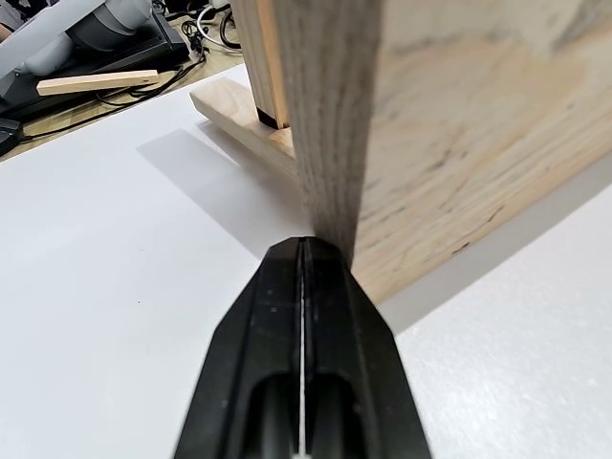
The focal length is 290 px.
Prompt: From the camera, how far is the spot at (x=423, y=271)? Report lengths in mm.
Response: 137

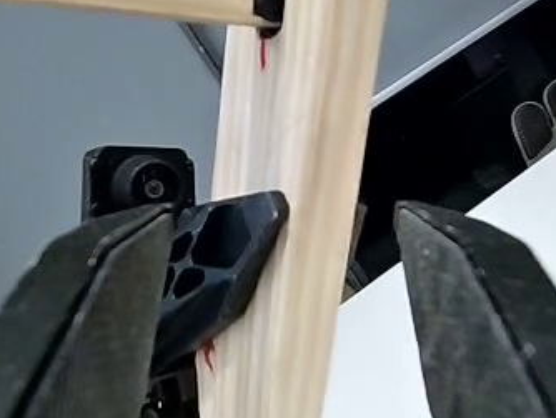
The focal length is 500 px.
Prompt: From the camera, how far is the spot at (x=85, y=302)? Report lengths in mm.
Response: 66

